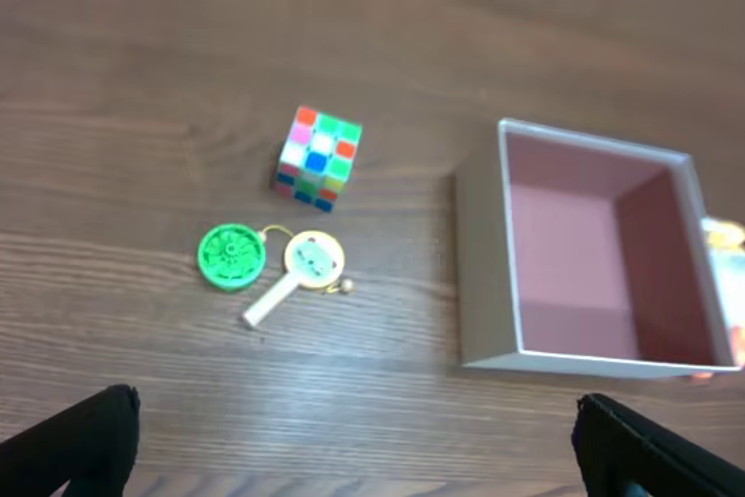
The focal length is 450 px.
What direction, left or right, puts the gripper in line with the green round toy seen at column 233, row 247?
Left!
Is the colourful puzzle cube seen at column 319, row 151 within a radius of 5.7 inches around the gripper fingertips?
No.
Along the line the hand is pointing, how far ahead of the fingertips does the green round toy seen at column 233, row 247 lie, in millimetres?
244 millimetres along the approach axis.
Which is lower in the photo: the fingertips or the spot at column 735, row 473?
In the photo, the spot at column 735, row 473 appears lower than the fingertips.
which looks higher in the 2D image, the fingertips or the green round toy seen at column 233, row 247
The green round toy seen at column 233, row 247 is higher in the 2D image.
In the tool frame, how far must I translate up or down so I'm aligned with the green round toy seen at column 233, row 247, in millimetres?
Move the gripper 81 millimetres down.
